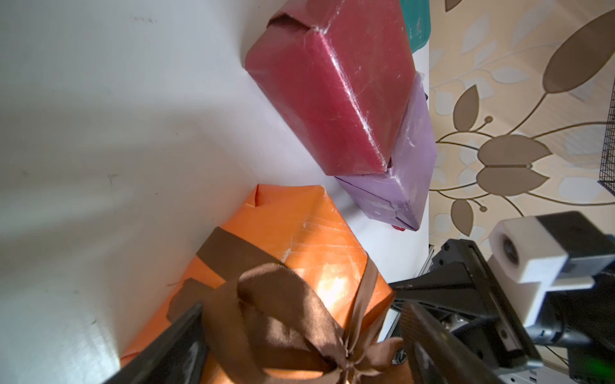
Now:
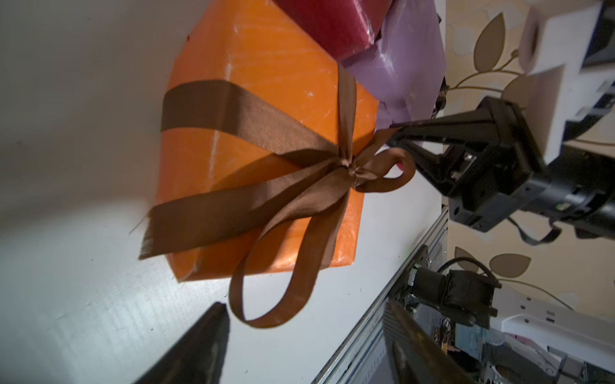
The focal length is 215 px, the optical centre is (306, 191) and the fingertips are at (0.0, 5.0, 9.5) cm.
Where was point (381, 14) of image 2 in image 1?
[391, 147]
